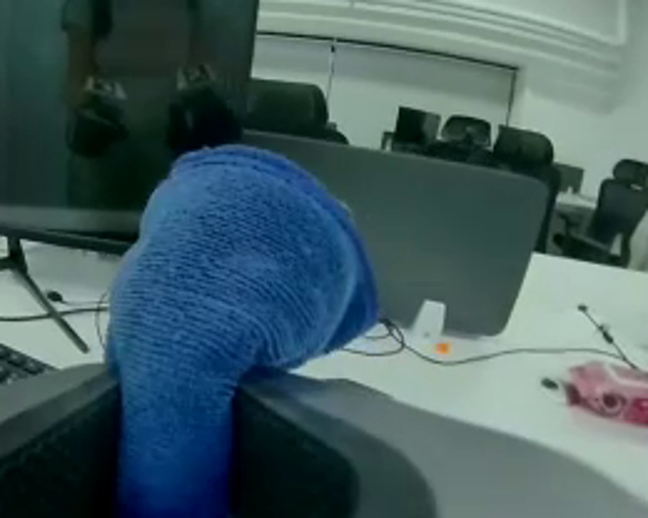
Looking through the camera, the spot at (28,220) is about 35 centimetres away.
Of the spot at (429,93) and the spot at (118,70), the one nearer the lens is the spot at (118,70).
The extra depth of the spot at (48,315) over the spot at (163,329) is 30 centimetres.
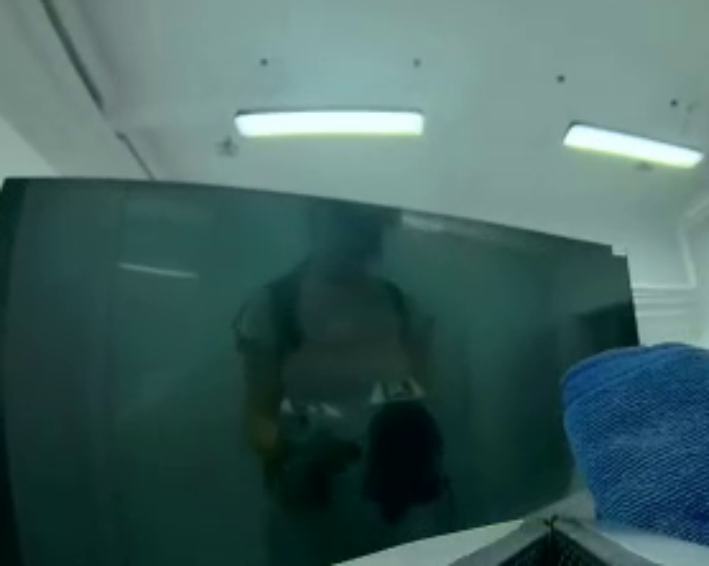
Looking through the camera, the spot at (391,223) is about 34 centimetres away.
Of the spot at (256,266) and the spot at (360,105), the one nearer the lens is the spot at (256,266).
The extra depth of the spot at (674,200) over the spot at (636,475) is 291 centimetres.
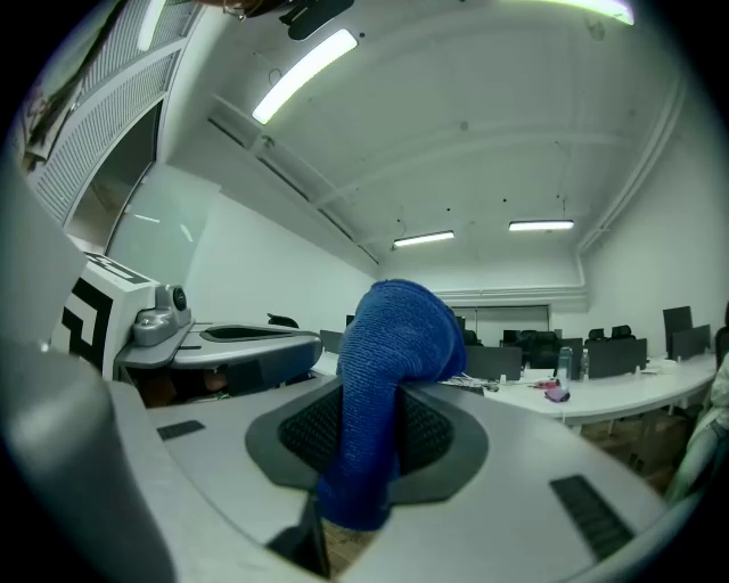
Looking through the camera, the spot at (212,226) is about 168 centimetres away.
Of the spot at (357,137) and the spot at (368,169), the one nearer the lens is the spot at (357,137).
The extra depth of the spot at (363,199) over the spot at (255,260) is 85 centimetres.
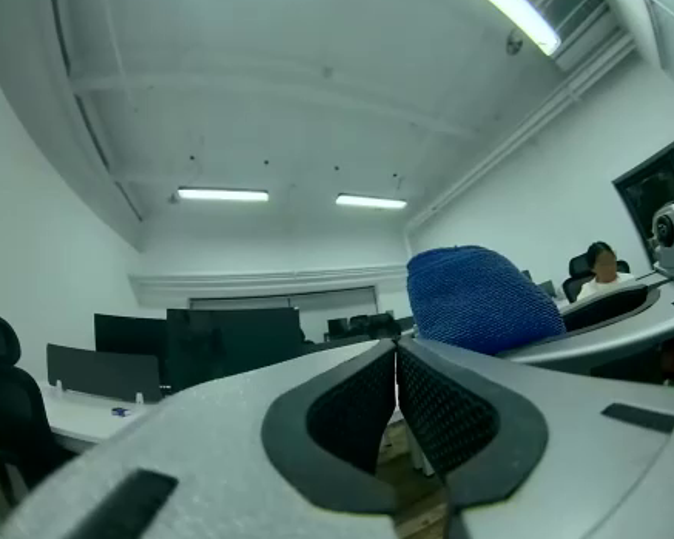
Looking through the camera, the spot at (599,216) is about 149 centimetres away.
Of the spot at (571,288) and the spot at (238,132), the one nearer the lens is the spot at (571,288).
